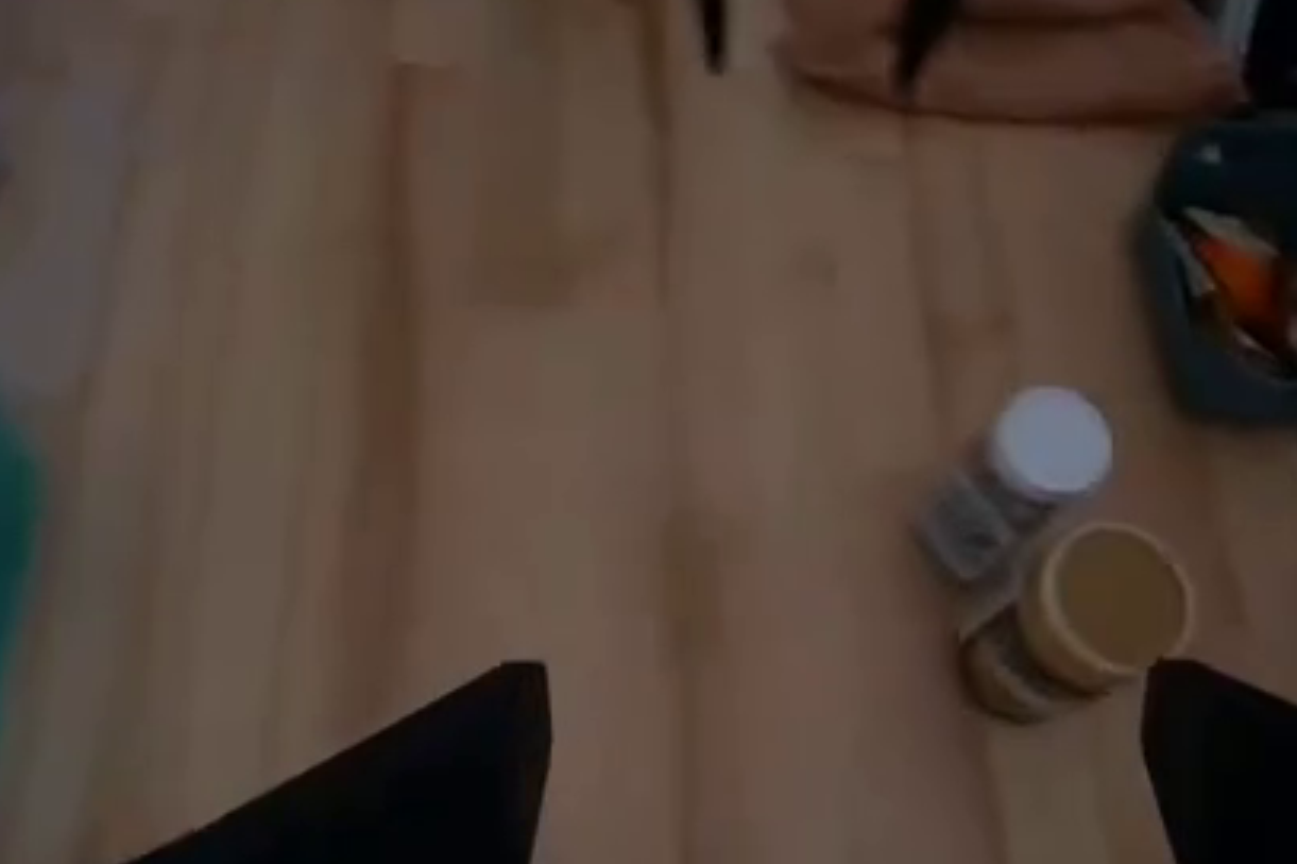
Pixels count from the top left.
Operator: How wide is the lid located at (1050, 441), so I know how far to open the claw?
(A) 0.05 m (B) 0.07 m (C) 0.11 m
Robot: A
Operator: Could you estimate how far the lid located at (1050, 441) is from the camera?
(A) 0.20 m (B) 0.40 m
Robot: B
